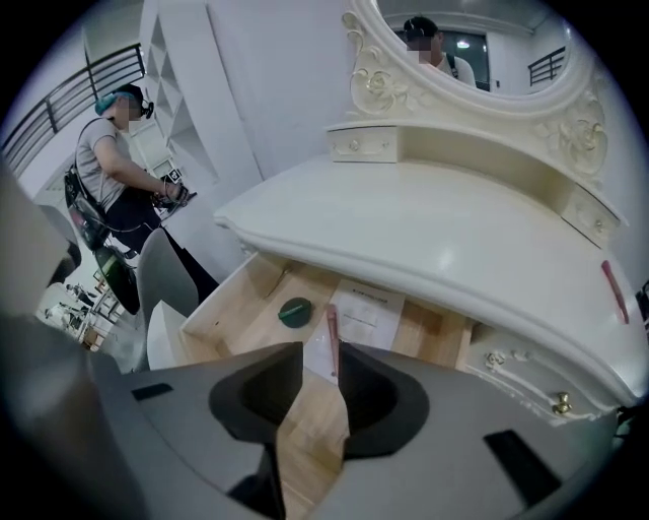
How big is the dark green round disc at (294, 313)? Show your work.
Real size ≈ 4.9 cm
Endpoints: (289, 326), (302, 298)
Size in the image = √((302 − 289)² + (326 − 298)²) = 31 px
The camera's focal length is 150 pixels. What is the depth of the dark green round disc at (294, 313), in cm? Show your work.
Distance = focal length × real size ÷ size in the image = 150 × 4.9 ÷ 31 = 23.7 cm
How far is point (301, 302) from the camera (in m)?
0.252
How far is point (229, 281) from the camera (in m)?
0.227
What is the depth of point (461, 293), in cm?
8.2
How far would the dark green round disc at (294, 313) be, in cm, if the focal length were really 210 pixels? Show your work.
Distance = focal length × real size ÷ size in the image = 210 × 4.9 ÷ 31 = 33.2 cm
